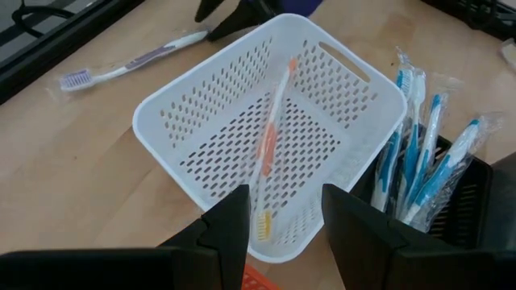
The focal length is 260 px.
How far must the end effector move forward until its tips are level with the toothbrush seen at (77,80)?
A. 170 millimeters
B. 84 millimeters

A

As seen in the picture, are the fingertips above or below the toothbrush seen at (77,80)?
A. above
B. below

B

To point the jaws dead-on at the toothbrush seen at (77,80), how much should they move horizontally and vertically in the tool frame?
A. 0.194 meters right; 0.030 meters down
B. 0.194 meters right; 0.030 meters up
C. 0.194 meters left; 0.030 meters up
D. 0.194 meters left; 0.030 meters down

C

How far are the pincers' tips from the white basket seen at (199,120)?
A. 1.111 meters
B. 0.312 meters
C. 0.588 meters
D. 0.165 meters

D

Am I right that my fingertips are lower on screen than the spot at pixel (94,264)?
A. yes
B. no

B

